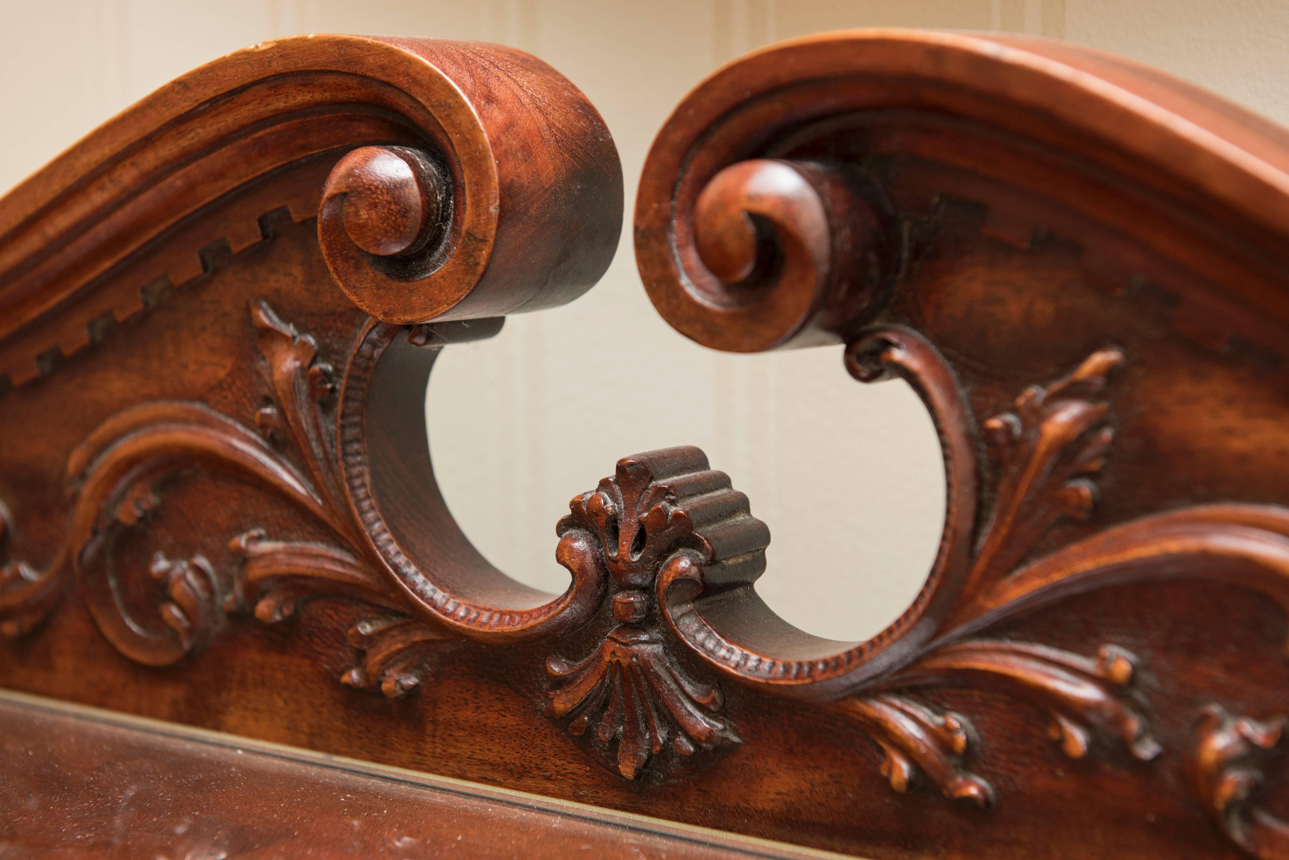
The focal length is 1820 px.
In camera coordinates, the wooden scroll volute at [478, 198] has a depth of 55.5 cm.
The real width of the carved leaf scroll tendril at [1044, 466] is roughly 3.4 cm.
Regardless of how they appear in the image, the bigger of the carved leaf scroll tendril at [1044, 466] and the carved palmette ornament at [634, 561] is the carved palmette ornament.
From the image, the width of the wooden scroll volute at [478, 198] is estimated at 8.1 cm.
